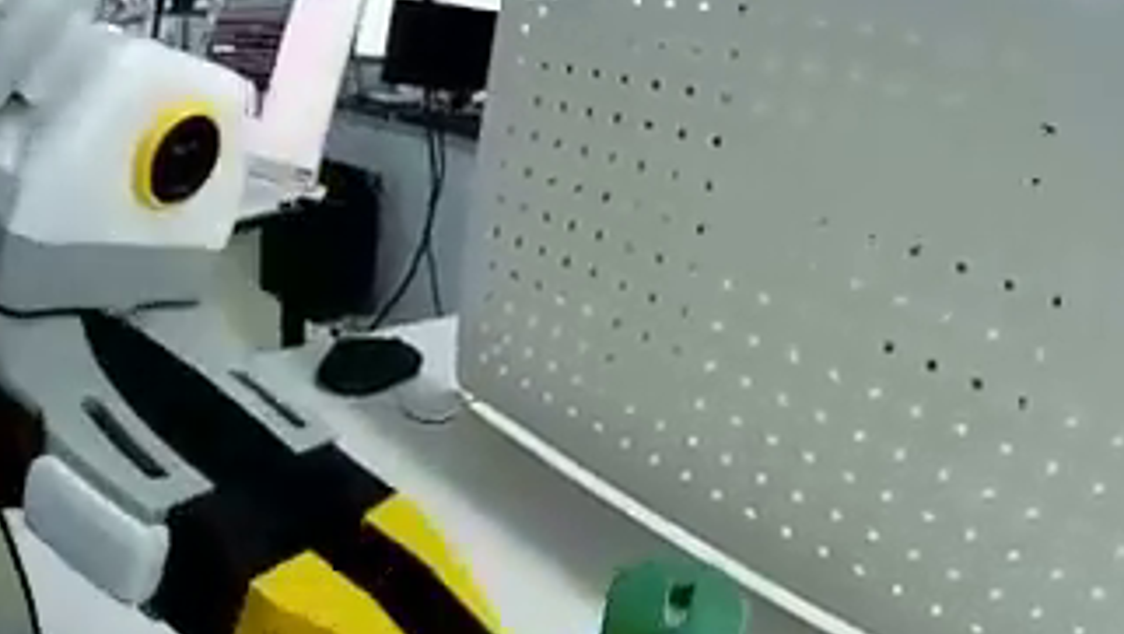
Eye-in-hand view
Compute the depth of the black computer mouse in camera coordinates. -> Roughly 23.5 in
